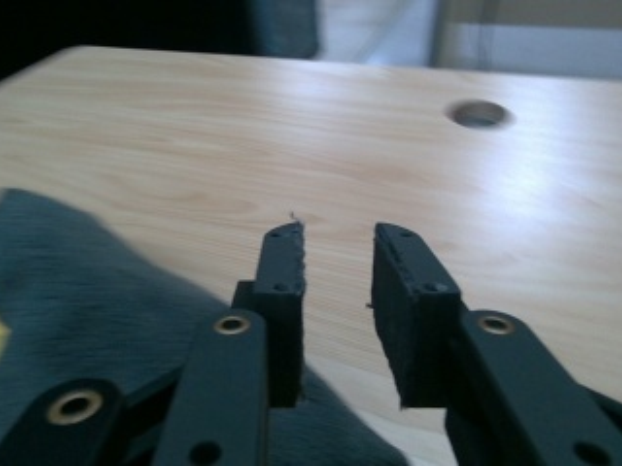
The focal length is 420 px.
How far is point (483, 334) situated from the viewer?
0.068 meters

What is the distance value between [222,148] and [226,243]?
11.7 centimetres

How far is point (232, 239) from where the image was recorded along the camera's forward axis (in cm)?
27.5

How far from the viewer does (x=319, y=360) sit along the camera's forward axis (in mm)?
206

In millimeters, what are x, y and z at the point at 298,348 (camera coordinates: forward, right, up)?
(78, -2, -21)

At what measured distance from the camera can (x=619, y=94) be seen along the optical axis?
1.192ft

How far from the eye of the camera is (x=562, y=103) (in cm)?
36.0

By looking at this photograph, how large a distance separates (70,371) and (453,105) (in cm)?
34.9

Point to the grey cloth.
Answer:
[76, 292]

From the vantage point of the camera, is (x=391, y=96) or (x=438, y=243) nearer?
(x=438, y=243)

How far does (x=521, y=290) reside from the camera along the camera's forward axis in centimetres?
22.5

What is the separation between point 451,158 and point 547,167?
64mm

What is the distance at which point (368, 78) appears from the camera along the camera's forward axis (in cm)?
42.8

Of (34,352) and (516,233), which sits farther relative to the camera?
(516,233)

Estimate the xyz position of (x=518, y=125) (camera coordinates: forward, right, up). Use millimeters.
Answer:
(343, 167, 87)

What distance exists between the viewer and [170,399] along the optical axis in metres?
0.065

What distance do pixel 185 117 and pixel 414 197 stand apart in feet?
0.790

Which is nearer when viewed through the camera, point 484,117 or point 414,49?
point 484,117
